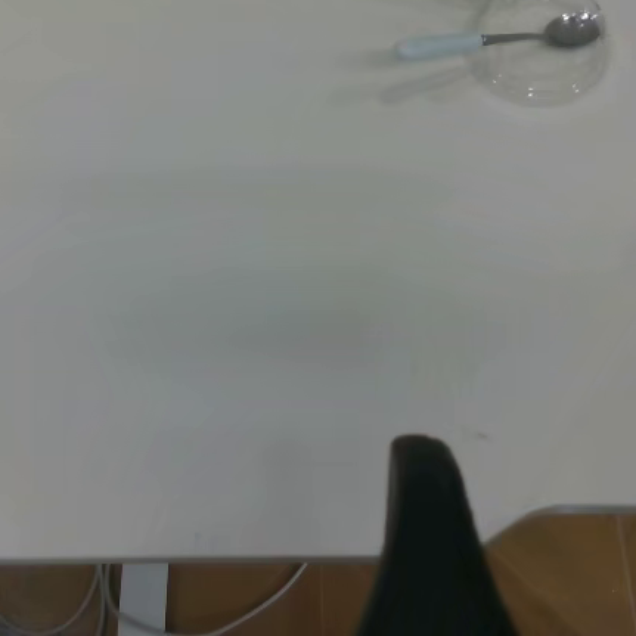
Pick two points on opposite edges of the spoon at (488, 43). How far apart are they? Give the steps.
Actual size: about 12.9 cm
Edge pixels: (400, 57), (601, 26)
Apparent size = sqrt((601 - 400)^2 + (57 - 26)^2) = 203 px
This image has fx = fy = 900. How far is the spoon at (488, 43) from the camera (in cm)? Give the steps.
Distance from the camera = focal length * actual size / apparent size = 900 * 12.9 / 203 = 57.2 cm
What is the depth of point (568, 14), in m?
0.580
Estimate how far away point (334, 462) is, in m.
0.457
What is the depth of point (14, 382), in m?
0.479
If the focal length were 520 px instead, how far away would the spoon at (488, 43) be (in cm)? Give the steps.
Distance from the camera = focal length * actual size / apparent size = 520 * 12.9 / 203 = 33.0 cm
